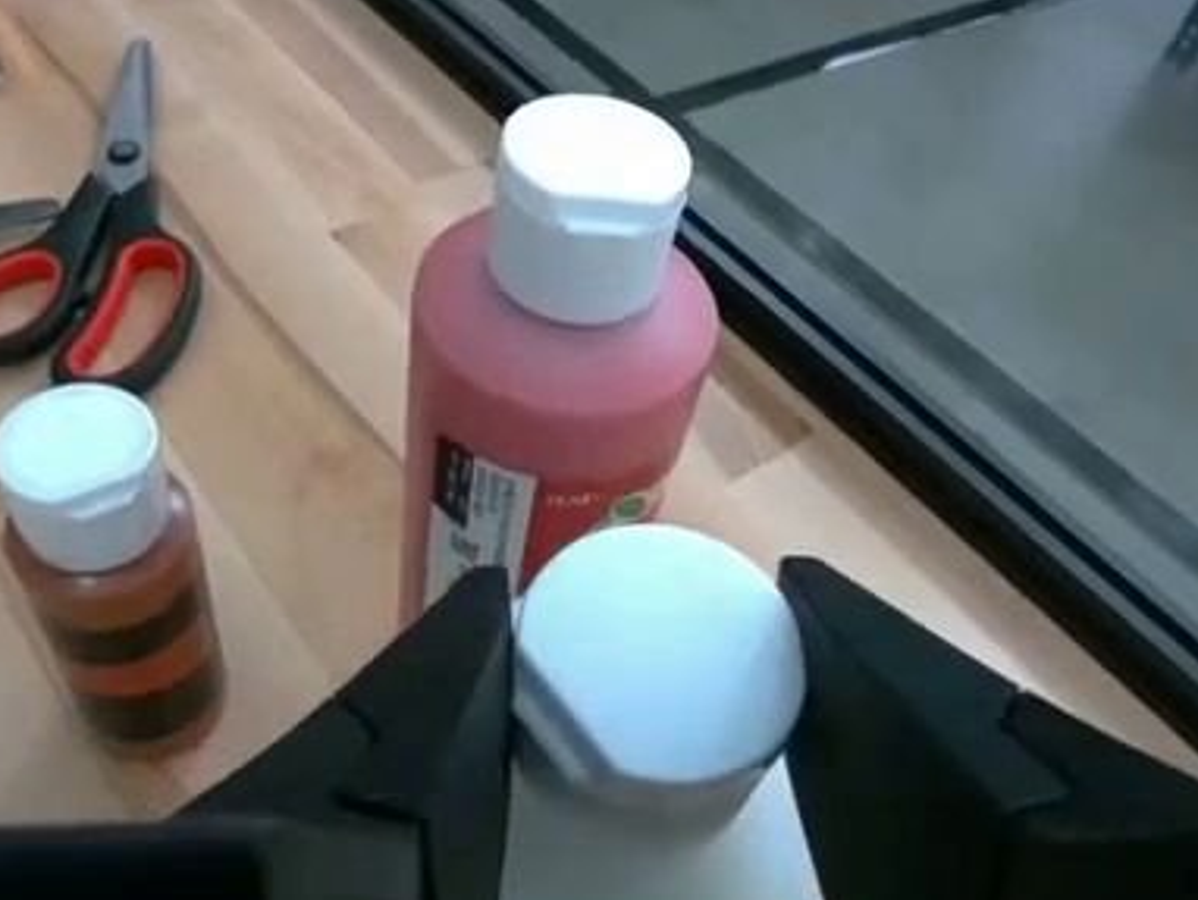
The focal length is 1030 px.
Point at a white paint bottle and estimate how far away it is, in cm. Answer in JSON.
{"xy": [653, 678], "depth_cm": 9.9}
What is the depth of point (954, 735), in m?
0.069
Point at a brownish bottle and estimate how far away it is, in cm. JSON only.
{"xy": [108, 562], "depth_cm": 18.3}
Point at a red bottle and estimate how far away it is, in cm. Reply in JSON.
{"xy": [559, 396], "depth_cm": 15.1}
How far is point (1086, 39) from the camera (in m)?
2.565
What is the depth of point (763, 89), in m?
2.160
